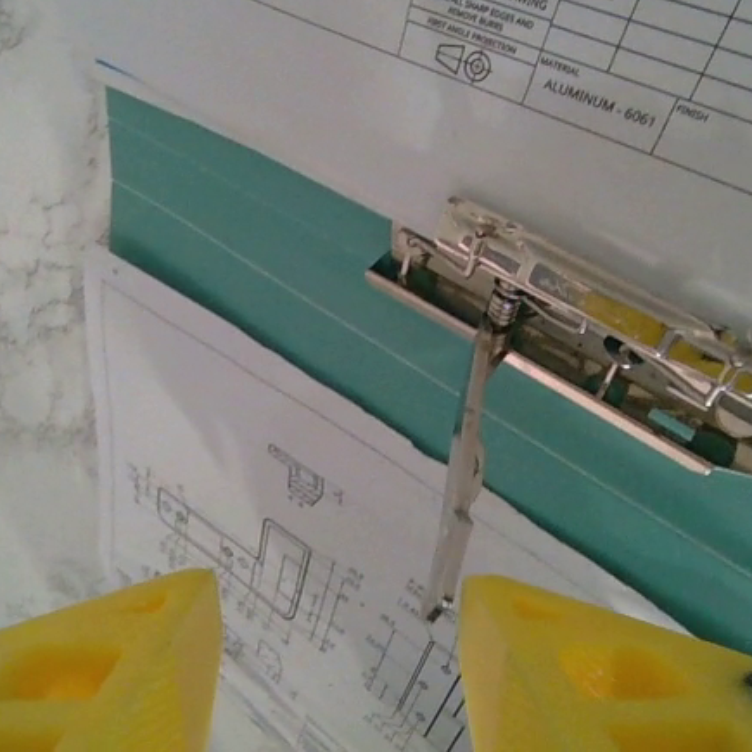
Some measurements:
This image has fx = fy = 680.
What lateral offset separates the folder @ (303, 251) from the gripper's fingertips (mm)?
10 mm to the left.
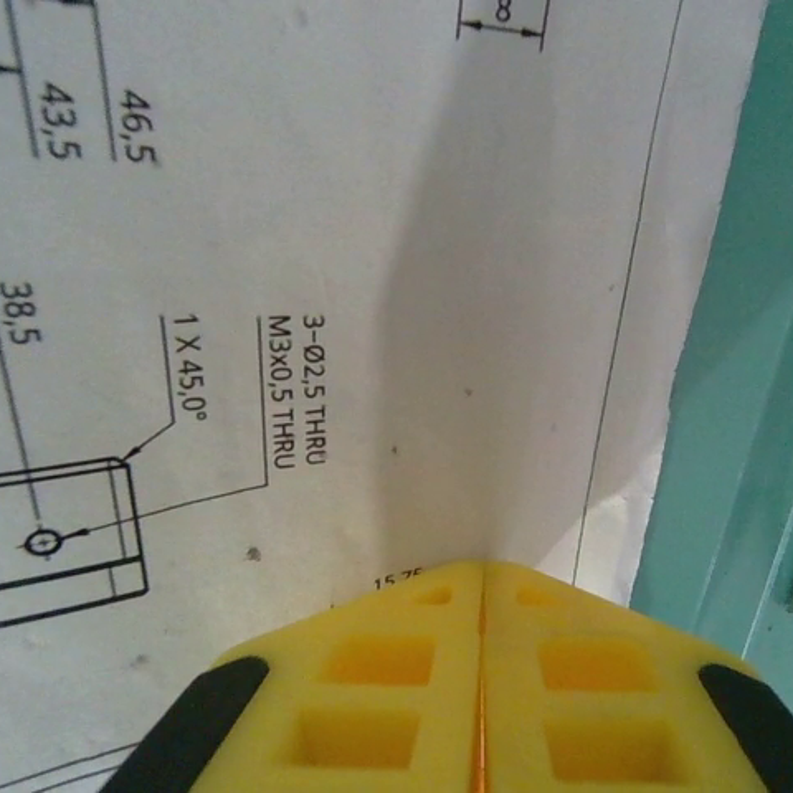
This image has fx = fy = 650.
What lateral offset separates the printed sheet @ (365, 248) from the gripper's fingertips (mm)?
12 mm to the left.
